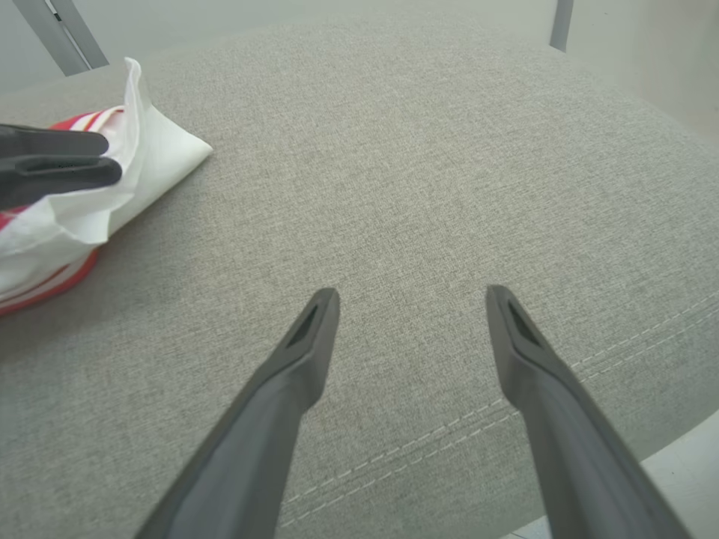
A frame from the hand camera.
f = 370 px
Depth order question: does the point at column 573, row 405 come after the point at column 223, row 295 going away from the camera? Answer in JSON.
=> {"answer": false}
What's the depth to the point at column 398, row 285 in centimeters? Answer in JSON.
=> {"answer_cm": 17.0}
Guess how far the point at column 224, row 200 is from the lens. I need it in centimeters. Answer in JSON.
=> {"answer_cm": 21.0}
